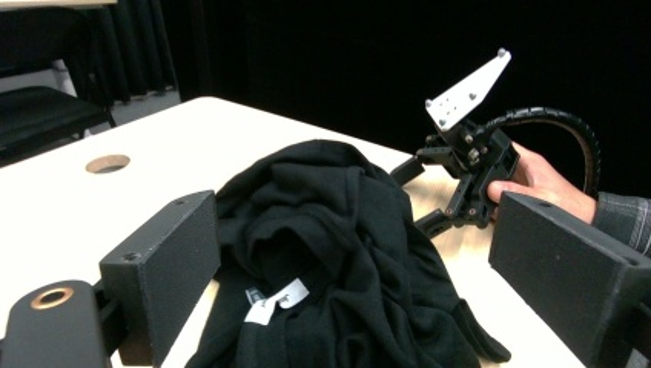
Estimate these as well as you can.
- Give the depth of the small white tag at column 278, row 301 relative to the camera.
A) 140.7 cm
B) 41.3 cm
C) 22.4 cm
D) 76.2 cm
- C) 22.4 cm
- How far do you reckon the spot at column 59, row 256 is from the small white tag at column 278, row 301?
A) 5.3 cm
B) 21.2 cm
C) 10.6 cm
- B) 21.2 cm
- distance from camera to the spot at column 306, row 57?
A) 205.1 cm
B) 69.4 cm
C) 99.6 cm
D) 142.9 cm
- D) 142.9 cm
